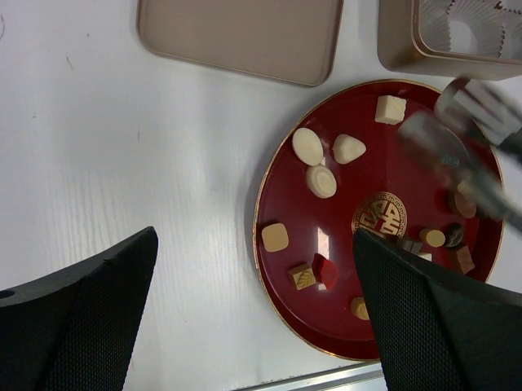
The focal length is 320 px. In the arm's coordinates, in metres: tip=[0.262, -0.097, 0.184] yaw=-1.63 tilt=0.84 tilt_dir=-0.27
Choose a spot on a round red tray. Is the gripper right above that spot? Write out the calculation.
Round red tray: pixel (320, 226)
Where the gripper would land: (216, 204)
Gap right in the picture ~ 0.110 m
Gap up in the picture ~ -0.025 m
Picture right, in the arm's axes = (cos(yaw), sin(yaw)) = (cos(-1.63), sin(-1.63)) = (-0.059, -0.998)
Picture up, in the arm's axes = (-sin(yaw), cos(yaw)) = (0.998, -0.059)
Move = gap right * picture right + gap up * picture up = 0.110 * (-0.059, -0.998) + (-0.025) * (0.998, -0.059) = (-0.031, -0.108) m
New position = tip + move = (0.262, -0.097) + (-0.031, -0.108) = (0.231, -0.205) m
Length of the move = sqrt((-0.031)**2 + (-0.108)**2) = 0.112 m
Lined up (within 0.02 m)? 0.112 >= 0.02, so no
